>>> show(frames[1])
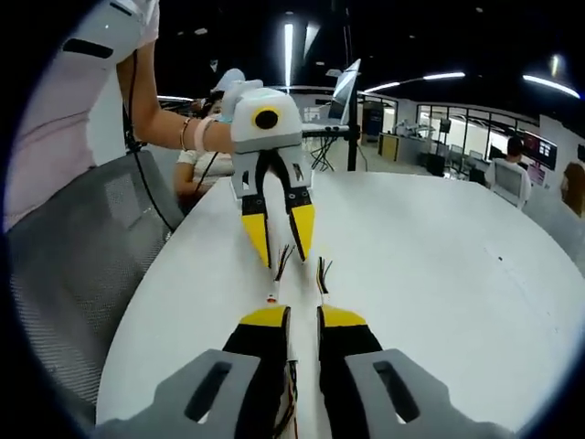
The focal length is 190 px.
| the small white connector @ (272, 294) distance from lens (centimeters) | 19.5 |
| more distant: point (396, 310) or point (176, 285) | point (176, 285) |
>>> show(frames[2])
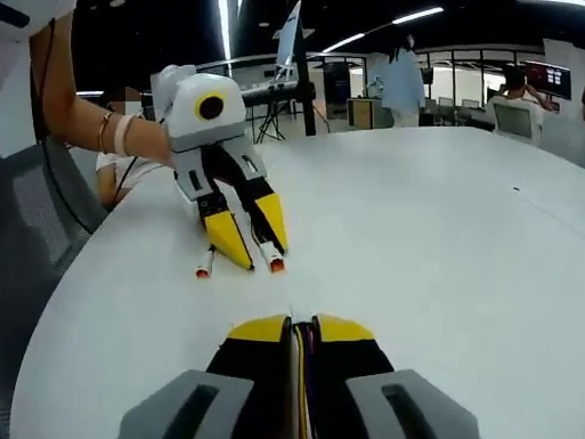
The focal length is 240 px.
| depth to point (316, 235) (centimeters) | 20.8 |
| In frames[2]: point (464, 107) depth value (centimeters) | 354.1 |
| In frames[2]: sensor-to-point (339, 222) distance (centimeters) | 22.3 |
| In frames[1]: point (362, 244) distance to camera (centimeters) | 27.4 |
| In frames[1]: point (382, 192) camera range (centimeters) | 46.8 |
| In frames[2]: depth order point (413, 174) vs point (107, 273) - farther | point (413, 174) |
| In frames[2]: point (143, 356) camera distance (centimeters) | 10.8 |
